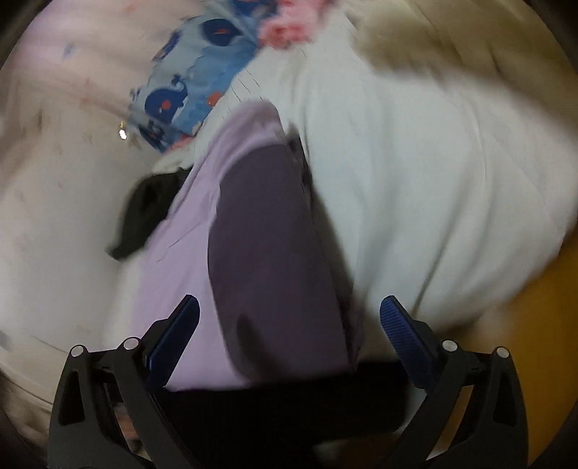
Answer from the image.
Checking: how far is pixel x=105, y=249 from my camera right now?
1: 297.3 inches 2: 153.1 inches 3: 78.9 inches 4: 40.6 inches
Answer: 4
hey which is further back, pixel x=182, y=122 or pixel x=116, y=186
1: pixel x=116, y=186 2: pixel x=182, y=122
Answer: 1
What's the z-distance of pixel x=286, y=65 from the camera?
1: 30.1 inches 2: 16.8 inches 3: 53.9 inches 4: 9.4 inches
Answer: 2
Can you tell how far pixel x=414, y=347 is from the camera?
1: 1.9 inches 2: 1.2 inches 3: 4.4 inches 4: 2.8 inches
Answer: 4
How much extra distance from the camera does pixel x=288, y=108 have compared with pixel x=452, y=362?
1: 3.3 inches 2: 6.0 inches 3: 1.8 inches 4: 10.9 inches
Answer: 4
